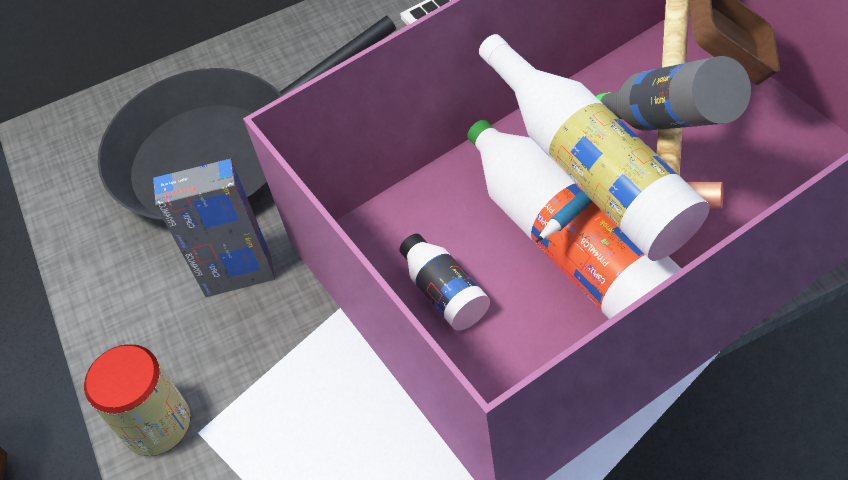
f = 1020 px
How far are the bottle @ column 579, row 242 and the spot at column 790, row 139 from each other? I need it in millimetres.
327 millimetres
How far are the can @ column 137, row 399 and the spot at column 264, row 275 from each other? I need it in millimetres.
232 millimetres
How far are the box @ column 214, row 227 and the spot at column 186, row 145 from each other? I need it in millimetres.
263 millimetres
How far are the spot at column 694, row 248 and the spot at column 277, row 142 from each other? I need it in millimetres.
465 millimetres
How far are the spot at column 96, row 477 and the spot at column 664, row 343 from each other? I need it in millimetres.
1460 millimetres
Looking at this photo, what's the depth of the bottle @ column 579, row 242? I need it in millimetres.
1043 millimetres
